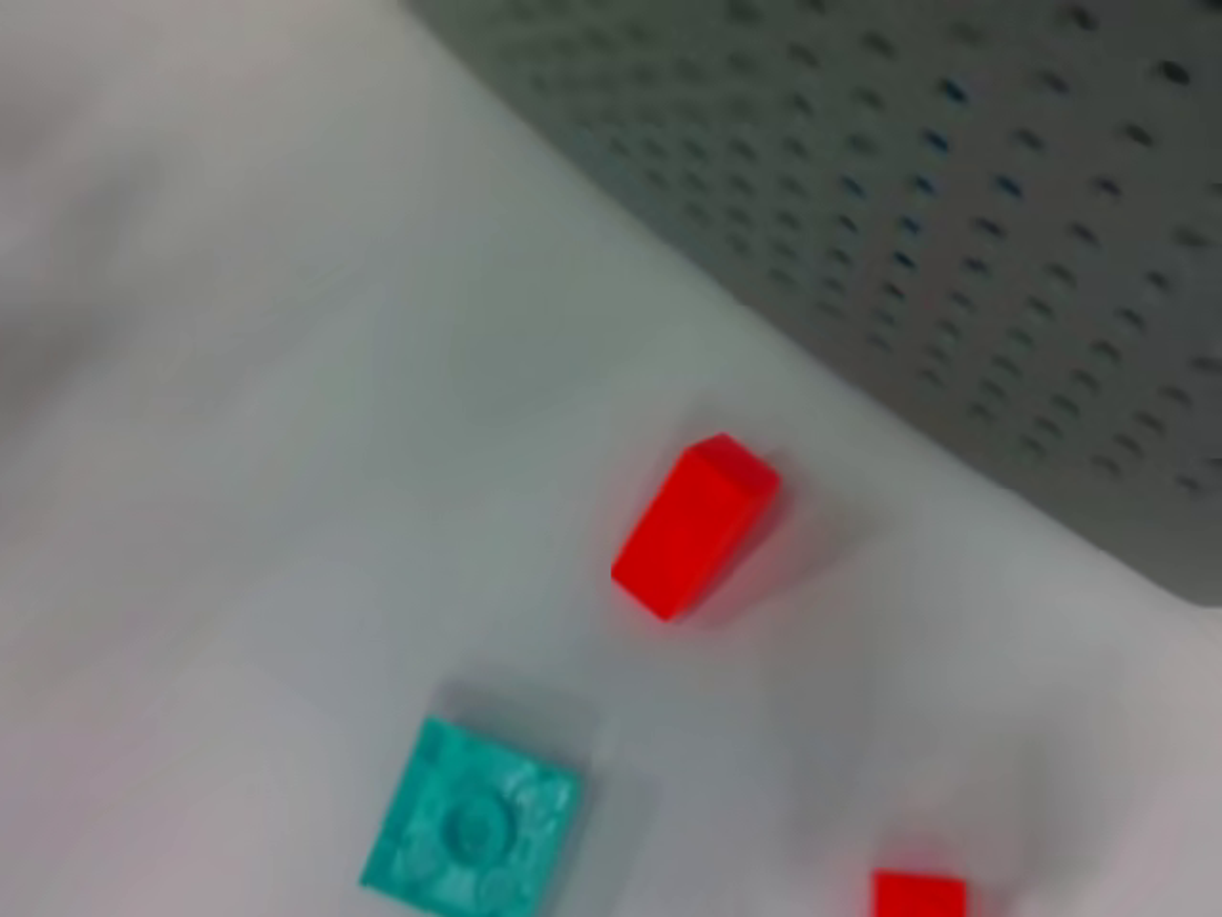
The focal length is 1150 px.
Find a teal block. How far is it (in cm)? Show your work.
Position in the image: (472, 828)
Edges: (393, 797), (562, 864)
Size in pixels = √((562 - 393)² + (864 - 797)²) = 182 px
Physical size ≈ 3.4 cm
Distance = focal length × physical size / size in pixels = 1150 × 3.4 / 182 = 21.5 cm
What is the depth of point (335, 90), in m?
0.273
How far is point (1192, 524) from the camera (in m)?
0.177
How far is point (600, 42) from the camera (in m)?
0.174
